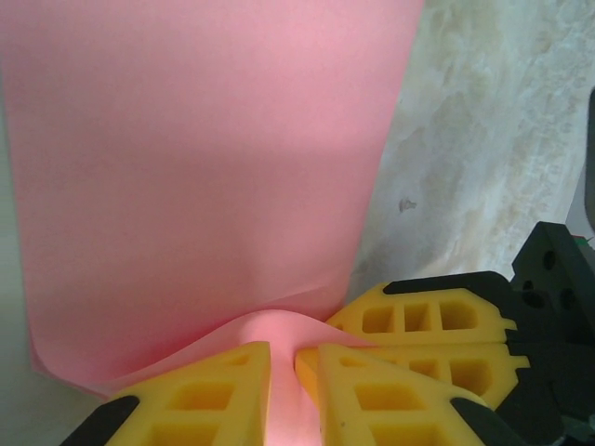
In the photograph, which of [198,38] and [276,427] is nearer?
[198,38]

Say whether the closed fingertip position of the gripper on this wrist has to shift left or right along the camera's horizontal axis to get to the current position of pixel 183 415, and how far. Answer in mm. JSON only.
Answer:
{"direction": "left", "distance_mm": 18}

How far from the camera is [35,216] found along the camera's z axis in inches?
2.40

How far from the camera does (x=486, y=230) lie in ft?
0.792

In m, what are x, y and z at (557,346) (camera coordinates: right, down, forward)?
(0.060, 0.027, 0.082)

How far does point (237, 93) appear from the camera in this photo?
0.081 m

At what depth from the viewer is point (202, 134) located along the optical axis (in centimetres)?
7.8

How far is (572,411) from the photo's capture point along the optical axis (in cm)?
7.2

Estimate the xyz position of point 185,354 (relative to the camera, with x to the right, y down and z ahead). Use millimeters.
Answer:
(-26, 31, 89)

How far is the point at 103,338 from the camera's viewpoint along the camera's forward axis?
7.6cm

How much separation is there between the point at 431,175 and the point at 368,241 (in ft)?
0.157

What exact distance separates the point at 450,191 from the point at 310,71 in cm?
11.5

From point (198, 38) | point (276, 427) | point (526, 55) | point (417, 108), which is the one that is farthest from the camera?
point (526, 55)

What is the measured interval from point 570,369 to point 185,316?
87 millimetres

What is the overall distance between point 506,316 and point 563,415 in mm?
25

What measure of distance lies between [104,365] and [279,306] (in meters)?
0.051

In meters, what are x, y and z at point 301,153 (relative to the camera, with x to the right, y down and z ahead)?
(0.003, -0.020, 0.100)

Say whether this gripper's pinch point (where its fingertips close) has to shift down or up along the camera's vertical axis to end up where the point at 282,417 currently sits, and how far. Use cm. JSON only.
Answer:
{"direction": "down", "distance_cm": 2.1}

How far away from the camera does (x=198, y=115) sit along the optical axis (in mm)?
76

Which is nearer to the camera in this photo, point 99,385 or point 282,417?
point 99,385

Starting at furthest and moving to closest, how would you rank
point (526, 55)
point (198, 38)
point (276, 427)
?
1. point (526, 55)
2. point (276, 427)
3. point (198, 38)

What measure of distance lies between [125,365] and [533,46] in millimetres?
252

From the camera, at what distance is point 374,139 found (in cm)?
12.2

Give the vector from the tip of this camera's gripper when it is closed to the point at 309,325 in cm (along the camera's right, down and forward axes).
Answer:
(0.4, -0.5, 1.5)

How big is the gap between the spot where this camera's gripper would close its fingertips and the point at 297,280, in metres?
0.028

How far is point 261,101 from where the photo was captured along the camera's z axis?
0.086m

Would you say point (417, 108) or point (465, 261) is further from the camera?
point (465, 261)
